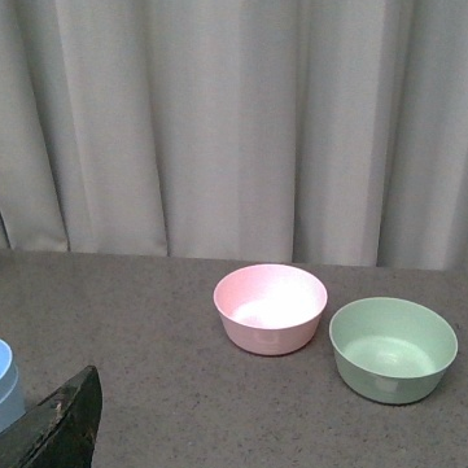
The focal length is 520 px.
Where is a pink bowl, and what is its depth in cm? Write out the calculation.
Position in the image: (269, 304)
Edges: (218, 309), (322, 309)
Size in pixels = 322 - 218 = 104 px
Actual size ≈ 11.3 cm
Depth = focal length · actual size / size in pixels = 520 · 11.3 / 104 = 56.5 cm
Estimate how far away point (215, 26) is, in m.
0.55
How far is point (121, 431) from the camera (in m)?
0.45
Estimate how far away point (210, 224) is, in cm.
69.8
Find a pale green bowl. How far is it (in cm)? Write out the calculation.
Position in the image: (396, 348)
Edges: (335, 350), (456, 350)
Size in pixels = 456 - 335 = 121 px
Actual size ≈ 11.6 cm
Depth = focal length · actual size / size in pixels = 520 · 11.6 / 121 = 49.9 cm
